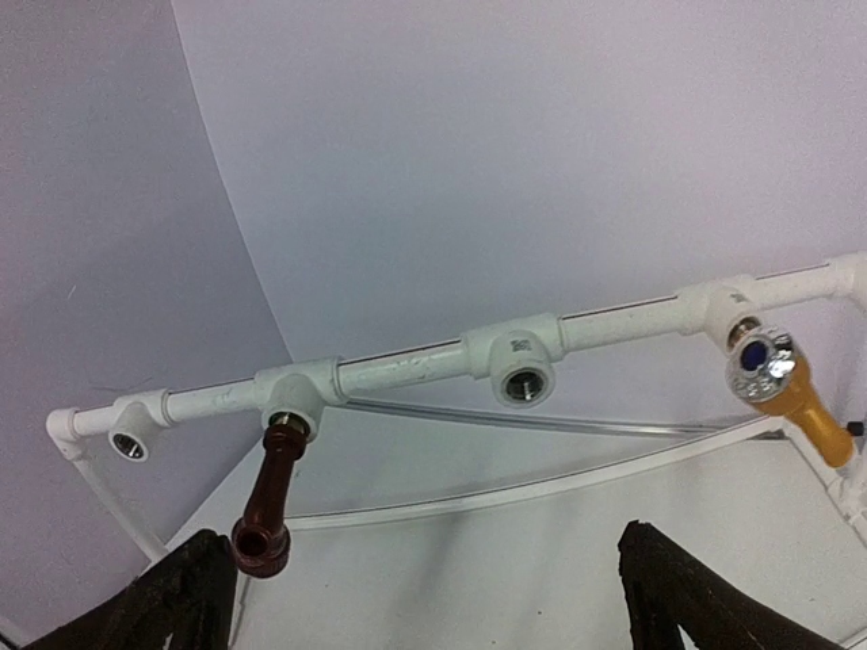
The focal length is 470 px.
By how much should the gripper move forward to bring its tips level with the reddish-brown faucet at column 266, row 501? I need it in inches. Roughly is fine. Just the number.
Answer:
4
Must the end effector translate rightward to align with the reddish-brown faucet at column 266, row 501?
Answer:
No.
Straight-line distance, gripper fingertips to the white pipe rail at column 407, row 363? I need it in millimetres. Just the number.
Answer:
211
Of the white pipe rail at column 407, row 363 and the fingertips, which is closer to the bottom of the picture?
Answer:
The fingertips.
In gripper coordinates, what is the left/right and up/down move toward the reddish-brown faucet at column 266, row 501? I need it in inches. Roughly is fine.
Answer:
3 left and 4 down
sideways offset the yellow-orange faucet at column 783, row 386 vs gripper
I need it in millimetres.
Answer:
172 right
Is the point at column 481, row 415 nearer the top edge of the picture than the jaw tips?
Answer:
Yes.
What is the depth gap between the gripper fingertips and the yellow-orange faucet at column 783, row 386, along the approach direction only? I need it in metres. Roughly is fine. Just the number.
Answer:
0.09
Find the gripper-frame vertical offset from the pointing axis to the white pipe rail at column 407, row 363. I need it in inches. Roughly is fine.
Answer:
3 down
